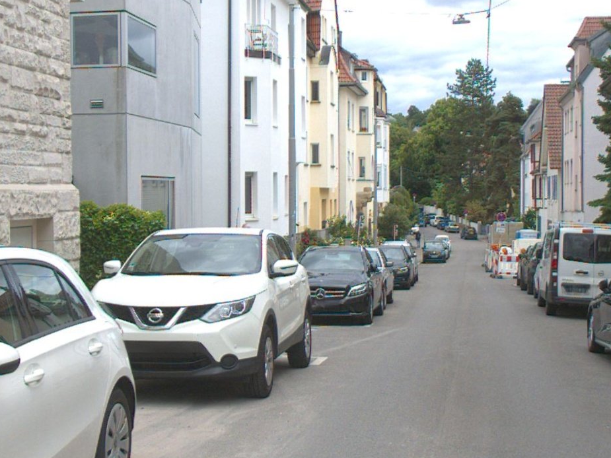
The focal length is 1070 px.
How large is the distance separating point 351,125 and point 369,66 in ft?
15.4

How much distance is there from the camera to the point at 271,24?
42601 mm

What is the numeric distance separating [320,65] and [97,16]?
114ft

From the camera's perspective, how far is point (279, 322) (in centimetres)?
1053

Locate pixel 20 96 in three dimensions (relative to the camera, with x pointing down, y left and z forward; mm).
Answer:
(-1657, 3712, 13737)

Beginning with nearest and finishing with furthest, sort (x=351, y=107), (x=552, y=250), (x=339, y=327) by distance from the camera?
(x=339, y=327)
(x=552, y=250)
(x=351, y=107)

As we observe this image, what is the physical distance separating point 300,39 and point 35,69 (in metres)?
33.2

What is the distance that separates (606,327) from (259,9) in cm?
2633

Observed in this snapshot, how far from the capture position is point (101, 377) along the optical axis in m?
5.48

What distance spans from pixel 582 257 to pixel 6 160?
47.6 ft

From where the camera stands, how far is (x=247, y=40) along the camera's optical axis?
122 ft

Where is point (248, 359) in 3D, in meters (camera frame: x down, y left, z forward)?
(1.12, 0.52, 9.59)

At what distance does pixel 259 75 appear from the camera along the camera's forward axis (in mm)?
37187

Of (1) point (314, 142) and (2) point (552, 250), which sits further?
(1) point (314, 142)

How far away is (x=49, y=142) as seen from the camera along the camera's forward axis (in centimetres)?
1469

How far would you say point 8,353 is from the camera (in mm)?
4176

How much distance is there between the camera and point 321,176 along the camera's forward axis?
185 ft

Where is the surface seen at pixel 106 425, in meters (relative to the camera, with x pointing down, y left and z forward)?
(0.98, 1.04, 5.54)

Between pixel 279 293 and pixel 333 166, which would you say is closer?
pixel 279 293

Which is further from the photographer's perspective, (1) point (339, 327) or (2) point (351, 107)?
(2) point (351, 107)

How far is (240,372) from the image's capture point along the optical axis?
9.53 meters

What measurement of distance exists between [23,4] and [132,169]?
872 centimetres

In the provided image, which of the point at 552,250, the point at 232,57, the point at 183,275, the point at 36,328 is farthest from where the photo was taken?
the point at 232,57
